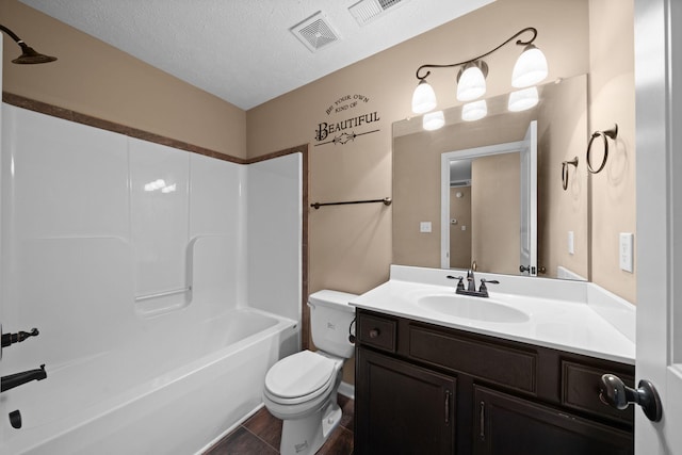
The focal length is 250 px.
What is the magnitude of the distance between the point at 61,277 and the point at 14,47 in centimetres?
130

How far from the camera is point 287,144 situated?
7.29ft

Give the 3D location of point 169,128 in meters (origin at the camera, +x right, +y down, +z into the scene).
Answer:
(-1.37, -0.79, 1.99)

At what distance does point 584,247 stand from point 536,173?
0.41 metres

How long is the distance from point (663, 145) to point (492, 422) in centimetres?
94

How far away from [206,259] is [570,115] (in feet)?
8.59

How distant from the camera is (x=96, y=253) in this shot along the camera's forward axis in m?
1.61

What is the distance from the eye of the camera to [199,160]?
2145 mm

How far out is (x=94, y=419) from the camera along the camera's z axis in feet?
3.37

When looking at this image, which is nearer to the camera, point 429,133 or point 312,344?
point 429,133

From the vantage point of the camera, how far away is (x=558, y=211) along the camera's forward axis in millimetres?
1224

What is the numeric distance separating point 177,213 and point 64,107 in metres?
0.87

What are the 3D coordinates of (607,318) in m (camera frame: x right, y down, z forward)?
(1.01, 0.34, 0.94)

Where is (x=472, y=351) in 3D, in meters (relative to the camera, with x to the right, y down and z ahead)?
(0.48, 0.45, 0.92)

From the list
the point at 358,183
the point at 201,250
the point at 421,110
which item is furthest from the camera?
the point at 201,250

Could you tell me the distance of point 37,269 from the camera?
4.62 feet

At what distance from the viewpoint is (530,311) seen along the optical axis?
41.9 inches

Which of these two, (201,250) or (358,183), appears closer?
(358,183)

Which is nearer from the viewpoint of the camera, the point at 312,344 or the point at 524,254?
the point at 524,254

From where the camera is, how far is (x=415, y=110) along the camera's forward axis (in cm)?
150

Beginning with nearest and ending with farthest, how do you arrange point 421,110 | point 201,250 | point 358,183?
1. point 421,110
2. point 358,183
3. point 201,250

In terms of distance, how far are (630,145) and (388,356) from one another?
117 centimetres

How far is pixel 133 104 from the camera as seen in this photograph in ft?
5.89
